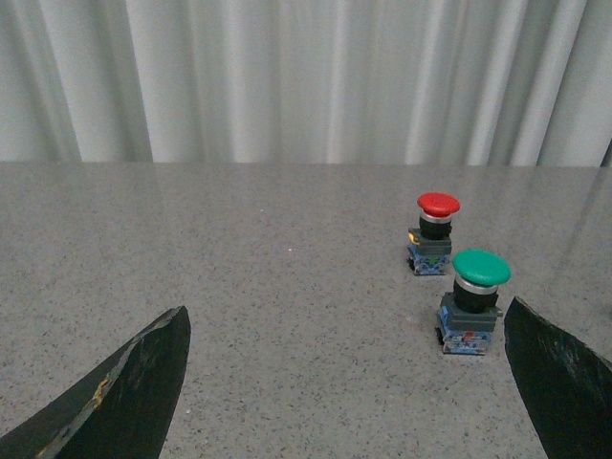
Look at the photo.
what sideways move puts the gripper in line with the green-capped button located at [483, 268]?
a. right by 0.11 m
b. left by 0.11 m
a
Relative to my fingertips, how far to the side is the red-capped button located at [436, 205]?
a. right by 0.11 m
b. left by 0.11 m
a
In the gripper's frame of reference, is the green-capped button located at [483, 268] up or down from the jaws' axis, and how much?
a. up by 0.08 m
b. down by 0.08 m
b
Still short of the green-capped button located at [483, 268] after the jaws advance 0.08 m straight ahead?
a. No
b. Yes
b
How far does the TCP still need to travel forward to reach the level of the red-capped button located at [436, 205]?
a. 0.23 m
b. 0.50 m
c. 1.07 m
a
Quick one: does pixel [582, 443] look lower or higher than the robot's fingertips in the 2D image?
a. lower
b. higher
a
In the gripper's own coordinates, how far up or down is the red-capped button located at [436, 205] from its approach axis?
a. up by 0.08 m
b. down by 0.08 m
b
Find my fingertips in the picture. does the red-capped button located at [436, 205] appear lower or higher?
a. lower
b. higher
b
